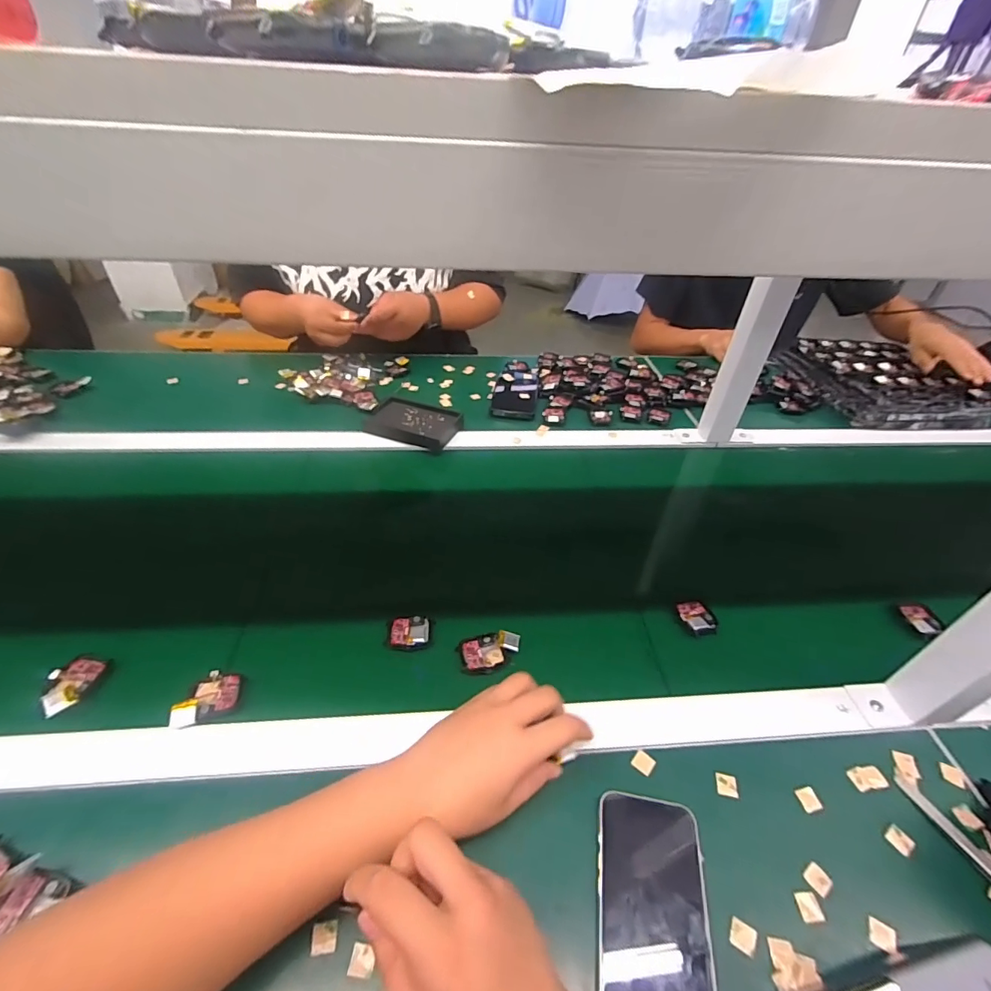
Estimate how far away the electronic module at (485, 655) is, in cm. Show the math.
Endpoints: (459, 658), (520, 642)
Physical size ≈ 6.1 cm
Apparent size = √((520 - 459)² + (658 - 642)²) = 63 px
Focal length ≈ 470 px
Distance from the camera = focal length · physical size / apparent size = 470 · 6.1 / 63 = 45.5 cm
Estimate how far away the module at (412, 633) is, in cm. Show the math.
Endpoints: (388, 633), (430, 633)
Physical size ≈ 4.2 cm
Apparent size = 430 - 388 = 42 px
Distance from the camera = focal length · physical size / apparent size = 470 · 4.2 / 42 = 47.0 cm
